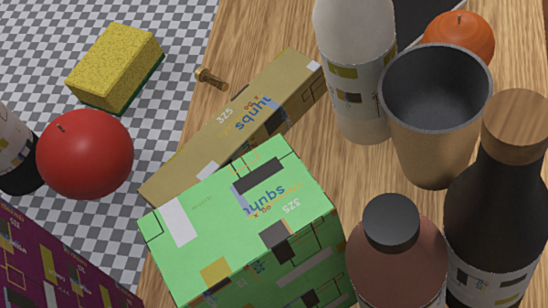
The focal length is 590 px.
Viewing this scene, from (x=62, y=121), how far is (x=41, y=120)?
127 millimetres

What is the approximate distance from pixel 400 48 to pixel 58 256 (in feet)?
1.172

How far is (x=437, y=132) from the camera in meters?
0.391

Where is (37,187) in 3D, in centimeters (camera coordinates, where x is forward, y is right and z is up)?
(58.2, -22.7, -3.2)

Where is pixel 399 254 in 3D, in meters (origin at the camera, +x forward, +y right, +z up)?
(0.312, 0.067, -0.054)

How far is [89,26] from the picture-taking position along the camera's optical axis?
68.9 centimetres

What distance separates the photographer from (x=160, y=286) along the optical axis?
50.1 cm

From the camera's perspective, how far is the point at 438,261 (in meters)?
0.330

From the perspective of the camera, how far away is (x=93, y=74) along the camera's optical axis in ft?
1.945

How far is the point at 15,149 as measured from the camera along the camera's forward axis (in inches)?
21.31

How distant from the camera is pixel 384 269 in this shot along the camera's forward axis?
320 millimetres

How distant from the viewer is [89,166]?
0.504 meters

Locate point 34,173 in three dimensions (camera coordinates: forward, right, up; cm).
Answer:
(56.9, -22.6, -1.8)

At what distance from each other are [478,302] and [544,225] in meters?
0.100

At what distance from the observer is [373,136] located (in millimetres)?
512
